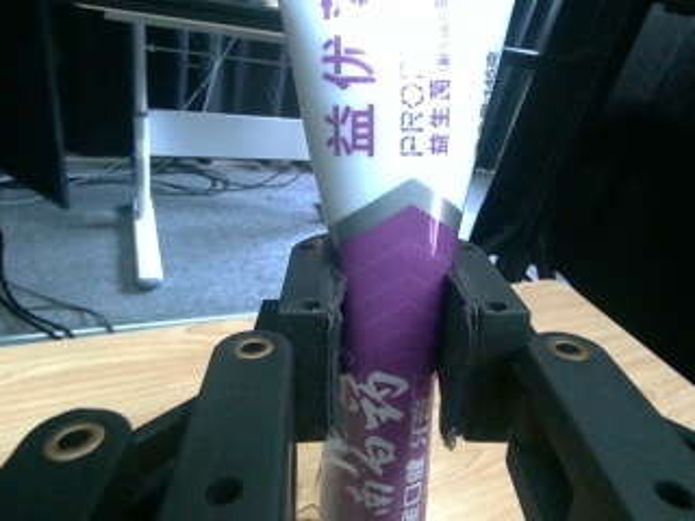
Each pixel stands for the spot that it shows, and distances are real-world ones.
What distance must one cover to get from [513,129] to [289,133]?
74.3 cm

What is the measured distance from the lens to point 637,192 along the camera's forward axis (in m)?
1.382

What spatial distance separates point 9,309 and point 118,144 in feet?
2.865

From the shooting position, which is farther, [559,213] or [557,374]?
[559,213]

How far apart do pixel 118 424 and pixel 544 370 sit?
0.059 metres

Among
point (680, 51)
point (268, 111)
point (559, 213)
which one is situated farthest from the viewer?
point (268, 111)

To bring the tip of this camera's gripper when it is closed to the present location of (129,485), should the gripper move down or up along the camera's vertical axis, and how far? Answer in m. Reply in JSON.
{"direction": "down", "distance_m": 0.022}

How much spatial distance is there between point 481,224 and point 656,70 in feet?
2.156

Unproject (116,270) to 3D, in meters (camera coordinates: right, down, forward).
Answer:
(-0.677, 0.029, 1.357)

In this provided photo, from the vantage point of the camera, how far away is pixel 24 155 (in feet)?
4.482

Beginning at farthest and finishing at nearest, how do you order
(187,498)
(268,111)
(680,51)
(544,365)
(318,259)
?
(268,111)
(680,51)
(318,259)
(544,365)
(187,498)

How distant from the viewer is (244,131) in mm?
1571

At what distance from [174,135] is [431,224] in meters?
1.561

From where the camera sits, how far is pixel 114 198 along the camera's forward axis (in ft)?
5.467

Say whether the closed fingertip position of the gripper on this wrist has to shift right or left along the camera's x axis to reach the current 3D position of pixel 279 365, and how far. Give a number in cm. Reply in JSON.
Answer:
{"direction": "left", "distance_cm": 1.8}

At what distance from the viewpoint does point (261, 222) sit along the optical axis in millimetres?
1760

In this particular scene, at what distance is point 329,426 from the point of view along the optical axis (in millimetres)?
83

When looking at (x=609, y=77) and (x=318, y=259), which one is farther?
(x=609, y=77)

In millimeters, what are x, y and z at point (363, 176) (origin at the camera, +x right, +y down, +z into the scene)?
(3, -14, 81)

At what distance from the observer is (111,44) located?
5.277 ft

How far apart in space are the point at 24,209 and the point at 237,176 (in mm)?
808

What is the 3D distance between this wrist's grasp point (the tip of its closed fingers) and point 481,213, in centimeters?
160.6

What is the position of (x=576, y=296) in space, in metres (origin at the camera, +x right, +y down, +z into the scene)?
(0.292, 0.046, 0.604)

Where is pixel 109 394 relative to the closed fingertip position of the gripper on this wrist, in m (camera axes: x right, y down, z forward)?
(-0.183, 0.092, 0.227)

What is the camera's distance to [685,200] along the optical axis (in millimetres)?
1271

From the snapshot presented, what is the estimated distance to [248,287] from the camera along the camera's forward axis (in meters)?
1.428

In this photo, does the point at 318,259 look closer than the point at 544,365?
No
